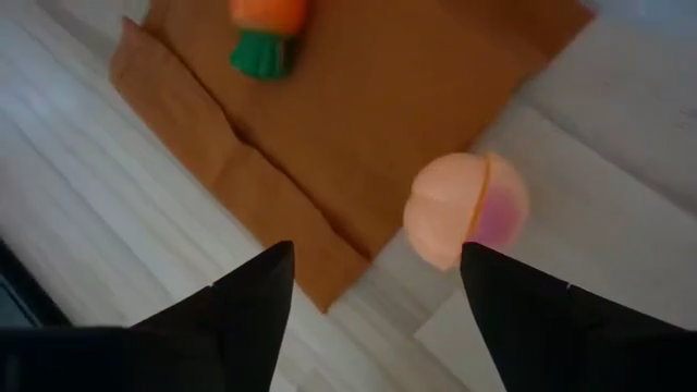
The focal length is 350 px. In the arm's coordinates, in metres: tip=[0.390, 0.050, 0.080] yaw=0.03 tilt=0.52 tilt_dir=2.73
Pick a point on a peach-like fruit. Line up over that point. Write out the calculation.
Peach-like fruit: at (464, 209)
Spot straight below the gripper: (423, 231)
Gap right in the image ≈ 0.016 m
Gap up in the image ≈ 0.011 m
Image right, in the arm's axes = (cos(yaw), sin(yaw)) = (cos(0.03), sin(0.03)) = (1.000, 0.030)
Image up, in the arm's axes = (-sin(yaw), cos(yaw)) = (-0.030, 1.000)
Move = gap right · image right + gap up · image up = 0.016 · (1.000, 0.030) + 0.011 · (-0.030, 1.000) = (0.016, 0.011) m
Goal = tip + move = (0.390, 0.050) + (0.016, 0.011) = (0.406, 0.061) m
Distance to move = √(0.016² + 0.011²) = 0.019 m
Lined up before moving (within 0.02 m)? 0.019 < 0.02, so yes
